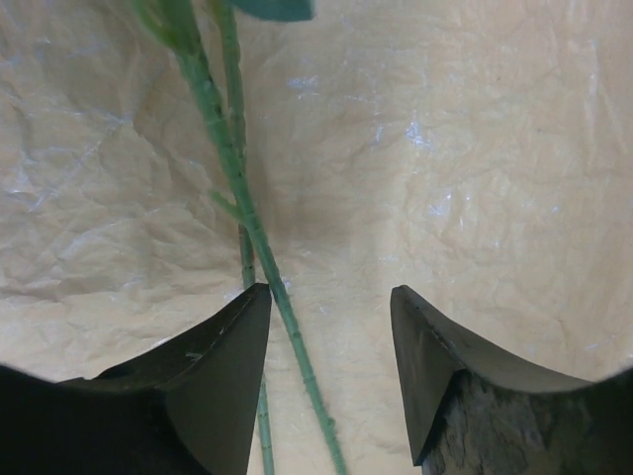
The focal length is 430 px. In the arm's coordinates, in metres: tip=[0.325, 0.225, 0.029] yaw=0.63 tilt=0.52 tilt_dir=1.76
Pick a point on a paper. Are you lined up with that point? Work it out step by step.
Paper: pixel (498, 163)
Going straight down, the gripper lands at: (317, 267)
Gap right in the picture ≈ 0.075 m
Gap up in the picture ≈ 0.035 m
Picture right, in the arm's axes = (cos(yaw), sin(yaw)) = (cos(0.63), sin(0.63)) = (0.808, 0.589)
Picture up, in the arm's axes = (-sin(yaw), cos(yaw)) = (-0.589, 0.808)
Move = gap right · picture right + gap up · picture up = 0.075 · (0.808, 0.589) + 0.035 · (-0.589, 0.808) = (0.040, 0.072) m
New position = tip + move = (0.325, 0.225) + (0.040, 0.072) = (0.365, 0.297) m
Length of the move = √(0.040² + 0.072²) = 0.082 m
Lined up (within 0.02 m)? 0.082 ≥ 0.02, so no
